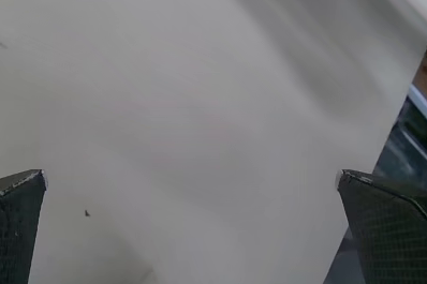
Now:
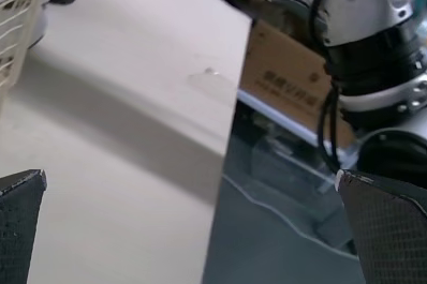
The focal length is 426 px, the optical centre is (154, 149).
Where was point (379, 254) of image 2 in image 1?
on the gripper
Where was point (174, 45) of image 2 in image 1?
out of view
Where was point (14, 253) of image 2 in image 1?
on the gripper
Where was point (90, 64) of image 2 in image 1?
out of view
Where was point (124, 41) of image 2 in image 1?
out of view
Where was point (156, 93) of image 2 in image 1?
out of view
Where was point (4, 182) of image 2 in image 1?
on the gripper
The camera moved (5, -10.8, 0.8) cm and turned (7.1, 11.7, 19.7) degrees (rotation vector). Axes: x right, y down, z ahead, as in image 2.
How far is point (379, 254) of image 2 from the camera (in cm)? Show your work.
In image 1: it moves with the camera, so can't triangulate
Depth: about 8.3 cm
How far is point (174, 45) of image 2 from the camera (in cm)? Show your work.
In image 1: out of view, so can't triangulate
Depth: about 47.0 cm
